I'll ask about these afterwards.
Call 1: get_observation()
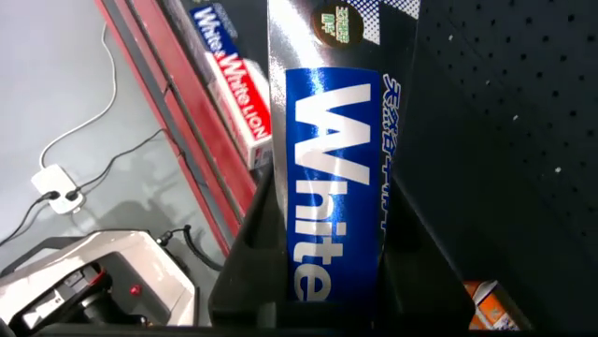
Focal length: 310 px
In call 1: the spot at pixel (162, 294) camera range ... 91.8 centimeters.
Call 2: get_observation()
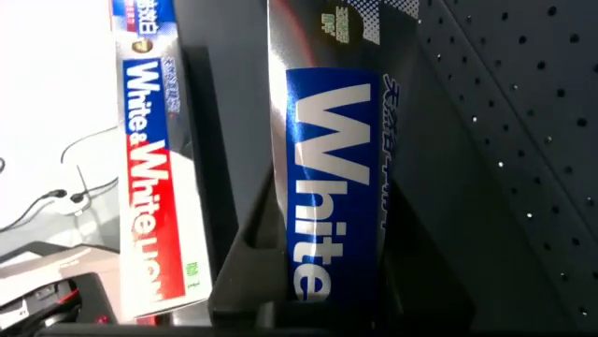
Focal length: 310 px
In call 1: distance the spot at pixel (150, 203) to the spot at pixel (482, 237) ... 107.6 centimeters.
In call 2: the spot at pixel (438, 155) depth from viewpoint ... 29.8 centimeters.
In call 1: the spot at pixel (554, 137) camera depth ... 33.4 centimeters.
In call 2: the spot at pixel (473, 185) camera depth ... 28.3 centimeters.
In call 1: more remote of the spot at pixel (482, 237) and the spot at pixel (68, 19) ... The spot at pixel (68, 19).
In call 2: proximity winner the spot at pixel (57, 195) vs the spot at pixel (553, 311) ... The spot at pixel (553, 311).
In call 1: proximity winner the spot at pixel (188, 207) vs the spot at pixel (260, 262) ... The spot at pixel (260, 262).
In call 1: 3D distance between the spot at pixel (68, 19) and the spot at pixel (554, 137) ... 168.3 centimeters.
